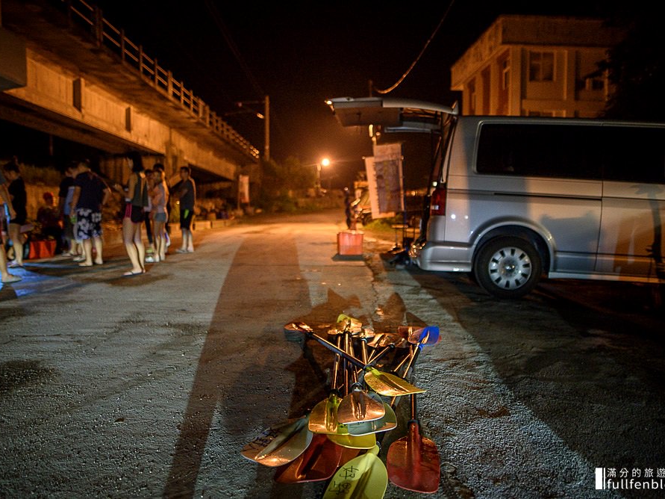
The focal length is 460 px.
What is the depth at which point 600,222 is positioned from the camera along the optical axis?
552 cm

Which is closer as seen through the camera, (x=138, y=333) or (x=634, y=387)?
(x=634, y=387)

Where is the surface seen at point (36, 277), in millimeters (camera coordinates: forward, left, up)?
(7197, 4549, -429)

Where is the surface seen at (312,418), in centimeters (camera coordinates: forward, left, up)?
(252, 11, -92)

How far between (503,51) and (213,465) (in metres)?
20.9

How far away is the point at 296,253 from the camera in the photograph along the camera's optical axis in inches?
410

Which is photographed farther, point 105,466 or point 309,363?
point 309,363

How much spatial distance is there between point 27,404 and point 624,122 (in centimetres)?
653

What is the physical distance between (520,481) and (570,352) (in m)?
2.07

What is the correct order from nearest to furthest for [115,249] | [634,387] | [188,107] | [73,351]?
[634,387], [73,351], [115,249], [188,107]

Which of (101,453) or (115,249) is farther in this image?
(115,249)

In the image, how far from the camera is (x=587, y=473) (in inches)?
89.1

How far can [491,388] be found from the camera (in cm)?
325

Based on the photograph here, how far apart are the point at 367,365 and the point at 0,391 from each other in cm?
244

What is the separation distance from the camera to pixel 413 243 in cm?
740

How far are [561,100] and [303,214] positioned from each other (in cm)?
2051

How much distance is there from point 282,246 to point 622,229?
782cm

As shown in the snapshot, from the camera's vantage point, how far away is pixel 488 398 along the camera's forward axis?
10.1 feet

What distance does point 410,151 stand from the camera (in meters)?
10.9

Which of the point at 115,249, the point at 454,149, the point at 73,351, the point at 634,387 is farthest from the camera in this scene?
the point at 115,249

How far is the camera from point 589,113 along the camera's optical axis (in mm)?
19646

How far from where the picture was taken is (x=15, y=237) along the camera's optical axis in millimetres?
7911

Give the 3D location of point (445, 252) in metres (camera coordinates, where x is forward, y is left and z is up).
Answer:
(5.81, -1.43, -0.04)
